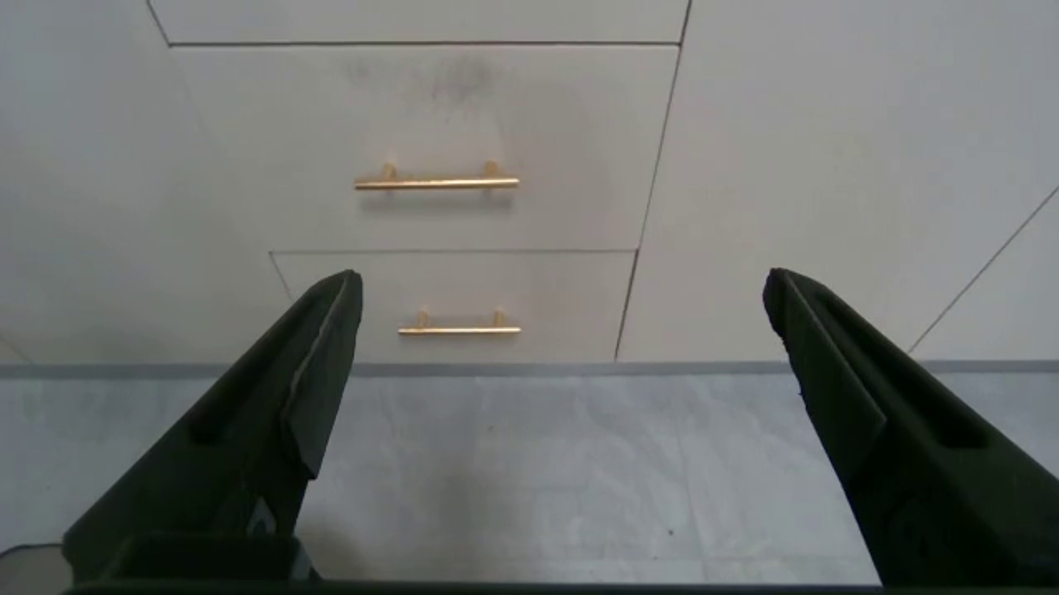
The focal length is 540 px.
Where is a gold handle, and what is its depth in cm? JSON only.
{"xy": [493, 180], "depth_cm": 51.5}
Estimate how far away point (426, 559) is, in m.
0.667
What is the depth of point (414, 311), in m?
0.699
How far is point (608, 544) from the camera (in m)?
0.686
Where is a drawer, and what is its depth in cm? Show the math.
Location: (318, 113)
Edge pixels: (222, 148), (657, 148)
Size in the image = 657 − 222 = 435 px
Actual size ≈ 40.6 cm
Depth = focal length × actual size / size in the image = 540 × 40.6 / 435 = 50.4 cm
